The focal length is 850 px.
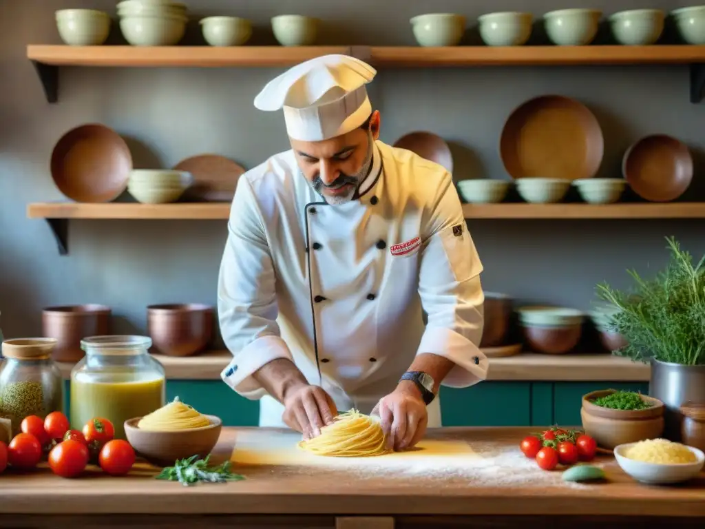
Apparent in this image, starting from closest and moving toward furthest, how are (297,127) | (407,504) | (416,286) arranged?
1. (407,504)
2. (297,127)
3. (416,286)

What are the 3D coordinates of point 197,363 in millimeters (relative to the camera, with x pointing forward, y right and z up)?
(3434, -629, -400)

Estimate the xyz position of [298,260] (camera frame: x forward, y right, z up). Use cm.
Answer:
(235, -15, 1)

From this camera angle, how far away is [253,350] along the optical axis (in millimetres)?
2164

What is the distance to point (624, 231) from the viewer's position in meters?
3.84

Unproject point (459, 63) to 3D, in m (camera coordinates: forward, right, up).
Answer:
(3.56, 0.45, 0.84)

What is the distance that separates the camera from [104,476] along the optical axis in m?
1.69

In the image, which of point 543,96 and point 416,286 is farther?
point 543,96

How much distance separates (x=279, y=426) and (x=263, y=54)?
64.4 inches

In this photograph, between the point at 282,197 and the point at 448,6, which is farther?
the point at 448,6

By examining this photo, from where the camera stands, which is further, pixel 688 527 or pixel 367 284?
pixel 367 284

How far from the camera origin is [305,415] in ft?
6.43

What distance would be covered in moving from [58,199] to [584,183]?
231 centimetres

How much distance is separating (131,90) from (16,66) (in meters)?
0.53

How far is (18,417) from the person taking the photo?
185 centimetres

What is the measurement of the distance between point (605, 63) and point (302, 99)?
2.15 meters

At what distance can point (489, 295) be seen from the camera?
3635mm

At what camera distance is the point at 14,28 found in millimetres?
3785

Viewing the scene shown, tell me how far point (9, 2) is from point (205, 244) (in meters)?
1.38

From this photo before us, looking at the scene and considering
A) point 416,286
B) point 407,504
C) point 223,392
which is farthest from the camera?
point 223,392

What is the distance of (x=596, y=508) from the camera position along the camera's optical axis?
1.58m

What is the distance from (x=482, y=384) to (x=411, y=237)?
4.19ft

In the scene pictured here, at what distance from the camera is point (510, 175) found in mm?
3752
